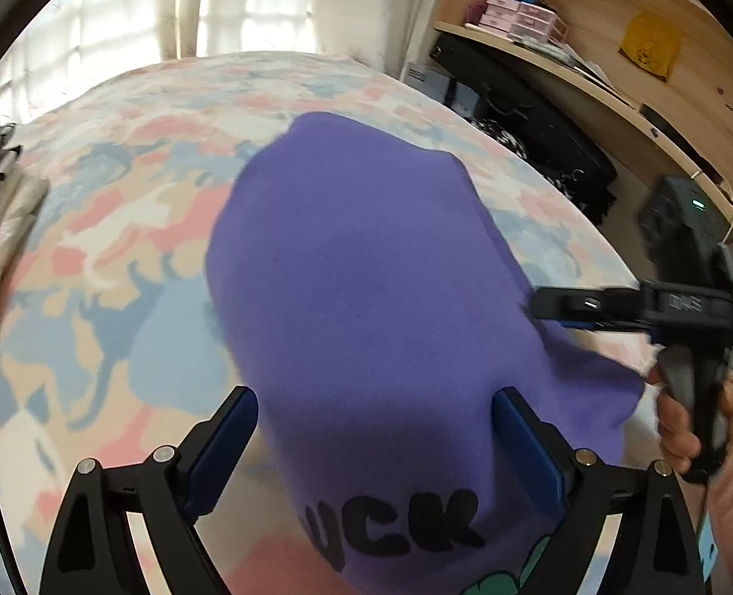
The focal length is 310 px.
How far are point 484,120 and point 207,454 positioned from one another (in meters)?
1.111

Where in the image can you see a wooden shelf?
(600, 90)

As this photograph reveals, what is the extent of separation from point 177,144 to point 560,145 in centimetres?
89.4

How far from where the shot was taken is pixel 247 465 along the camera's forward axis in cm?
14.8

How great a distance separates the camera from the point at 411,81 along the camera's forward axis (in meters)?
1.035

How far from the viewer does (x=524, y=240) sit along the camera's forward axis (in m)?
0.346

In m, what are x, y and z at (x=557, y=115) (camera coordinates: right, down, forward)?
(0.542, -0.528, 0.660)

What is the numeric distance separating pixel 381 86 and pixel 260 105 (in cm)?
34.0

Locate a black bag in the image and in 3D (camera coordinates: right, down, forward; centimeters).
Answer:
[524, 115], at (45.5, -53.5, 71.5)

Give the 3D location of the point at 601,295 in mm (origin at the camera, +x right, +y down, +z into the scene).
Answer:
(116, -2, 123)

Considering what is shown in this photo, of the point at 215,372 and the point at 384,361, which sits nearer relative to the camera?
the point at 384,361

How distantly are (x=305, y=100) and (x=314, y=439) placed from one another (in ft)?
1.853

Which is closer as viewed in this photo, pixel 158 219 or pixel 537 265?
pixel 158 219

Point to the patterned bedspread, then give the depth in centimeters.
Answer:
[120, 227], 22.6 centimeters

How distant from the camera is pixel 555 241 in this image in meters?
0.369

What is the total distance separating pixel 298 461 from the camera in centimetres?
10.4

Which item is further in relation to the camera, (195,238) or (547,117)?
(547,117)

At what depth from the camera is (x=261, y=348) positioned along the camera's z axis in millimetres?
122

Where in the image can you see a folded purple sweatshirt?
[362, 287]

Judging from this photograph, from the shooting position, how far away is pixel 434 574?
8.1cm

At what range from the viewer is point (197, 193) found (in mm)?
273
